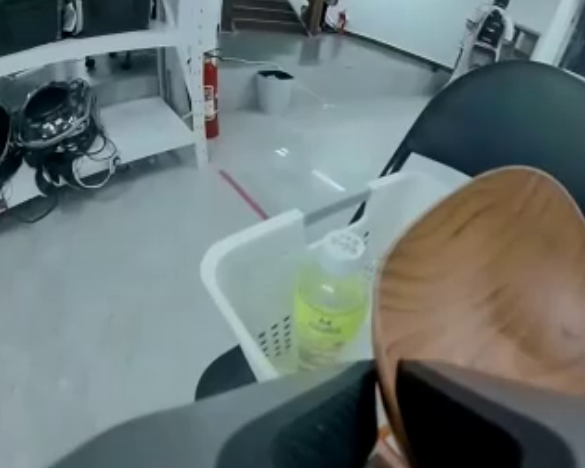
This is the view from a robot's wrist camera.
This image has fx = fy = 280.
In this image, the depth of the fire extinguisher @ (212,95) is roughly 143.8 centimetres.
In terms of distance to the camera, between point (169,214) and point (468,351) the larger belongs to point (169,214).
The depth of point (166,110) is 142.8 centimetres.
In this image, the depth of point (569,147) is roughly 21.1 centimetres.
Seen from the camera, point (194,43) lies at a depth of 99.9 centimetres.
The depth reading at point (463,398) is 6.1 centimetres.
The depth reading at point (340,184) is 137.4 centimetres.
